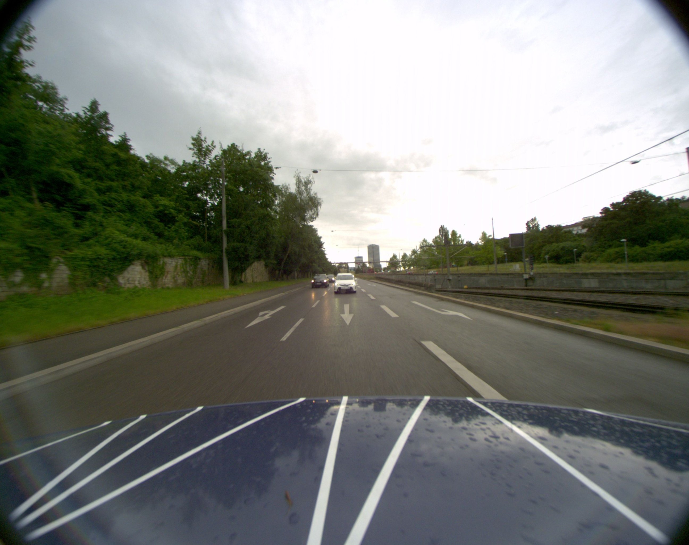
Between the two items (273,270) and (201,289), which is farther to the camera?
(273,270)

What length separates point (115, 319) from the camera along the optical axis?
8240 millimetres

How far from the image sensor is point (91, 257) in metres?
11.6

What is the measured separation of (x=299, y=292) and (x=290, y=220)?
66.4ft

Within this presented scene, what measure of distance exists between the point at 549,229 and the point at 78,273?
294 feet

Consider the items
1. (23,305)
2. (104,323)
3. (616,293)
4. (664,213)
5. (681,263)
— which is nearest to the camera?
(104,323)

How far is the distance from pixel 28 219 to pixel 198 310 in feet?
30.4

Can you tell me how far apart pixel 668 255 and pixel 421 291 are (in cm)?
4296

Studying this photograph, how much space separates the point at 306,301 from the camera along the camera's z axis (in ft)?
49.1

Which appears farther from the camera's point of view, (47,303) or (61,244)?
(61,244)

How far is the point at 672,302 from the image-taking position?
11.2m

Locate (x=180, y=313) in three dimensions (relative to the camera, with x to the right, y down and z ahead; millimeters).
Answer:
(-7039, 1644, 10313)

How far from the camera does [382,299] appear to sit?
14.4 m

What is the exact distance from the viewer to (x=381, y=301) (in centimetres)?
1364

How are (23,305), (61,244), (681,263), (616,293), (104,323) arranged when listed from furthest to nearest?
1. (681,263)
2. (616,293)
3. (61,244)
4. (23,305)
5. (104,323)

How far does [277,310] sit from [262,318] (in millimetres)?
2076

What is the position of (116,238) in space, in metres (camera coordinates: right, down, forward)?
(-12.63, -2.03, 13.31)

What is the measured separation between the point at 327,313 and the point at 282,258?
3178 cm

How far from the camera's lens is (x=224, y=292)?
1853cm

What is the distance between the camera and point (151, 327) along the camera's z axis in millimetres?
7673

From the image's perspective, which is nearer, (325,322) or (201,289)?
(325,322)

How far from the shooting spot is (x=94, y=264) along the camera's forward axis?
11759 millimetres

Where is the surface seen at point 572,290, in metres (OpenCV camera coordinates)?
(18.10, 1.24, 19.35)
